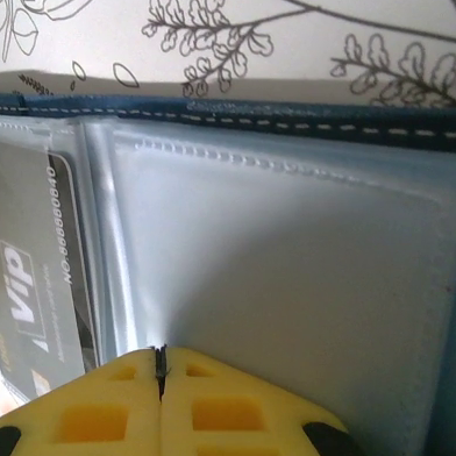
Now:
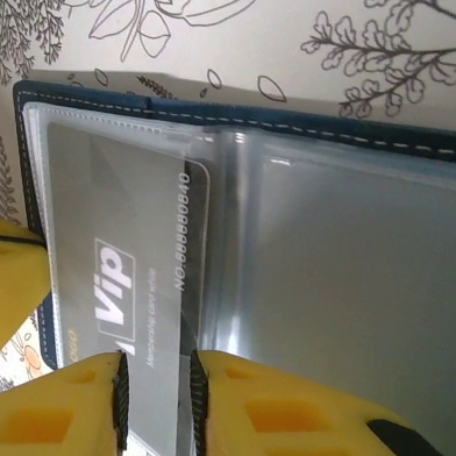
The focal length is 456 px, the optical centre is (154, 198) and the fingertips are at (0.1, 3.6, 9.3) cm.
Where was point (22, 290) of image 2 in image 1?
out of view
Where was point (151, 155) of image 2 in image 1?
[23, 151]
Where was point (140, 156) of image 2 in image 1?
[14, 154]
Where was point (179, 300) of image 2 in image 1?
[70, 293]
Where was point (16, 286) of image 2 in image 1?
out of view
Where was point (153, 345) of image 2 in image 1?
[60, 340]
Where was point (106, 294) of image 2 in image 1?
[16, 294]
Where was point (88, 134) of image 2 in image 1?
out of view
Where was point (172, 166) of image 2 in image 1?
[40, 161]
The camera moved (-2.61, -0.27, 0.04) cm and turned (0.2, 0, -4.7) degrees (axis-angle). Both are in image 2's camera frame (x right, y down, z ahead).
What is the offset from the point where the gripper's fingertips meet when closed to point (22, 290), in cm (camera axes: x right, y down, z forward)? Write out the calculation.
Match in image 1: out of view, so can't triangulate
Estimated depth: about 13.4 cm
Right of the camera = (x - centre x) * depth / focal length = (22 - 154) * 13.4 / 456 = -3.9 cm
Down from the camera = (y - centre y) * depth / focal length = (290 - 198) * 13.4 / 456 = 2.7 cm
Offset = (right, down, depth) - fingertips = (-3.9, 2.7, 13.4) - (0.1, 3.6, 9.3) = (-4.0, -0.9, 4.1) cm
If I closed now, would that point be between the fingertips? no
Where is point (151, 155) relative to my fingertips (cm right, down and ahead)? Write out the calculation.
Match in image 1: (23, 151)
Lens distortion: small
Without the rotation = (23, 151) rotated by (-0.2, 0, 4.7) degrees = (27, 142)
Disparity in x = 27 - 151 = -124 px
Pixels from centre = 27 - 154 = -127 px
Depth = (focal length * move right - pixels from centre * move ahead) / disparity = (456 * (-2.61) - (-127) * 0.04) / (-124) = (-1190.16 - (-5.08)) / (-124) = -1185.08 / (-124) = 9.6 cm
Right of the camera = (x - centre x) * depth / focal length = (151 - 154) * 9.6 / 456 = -0.1 cm
Down from the camera = (y - centre y) * depth / focal length = (155 - 198) * 9.6 / 456 = -0.9 cm
Offset = (right, down, depth) - fingertips = (-0.1, -0.9, 9.6) - (0.1, 3.6, 9.3) = (-0.2, -4.5, 0.3) cm
If I closed now, would that point be between the fingertips? no
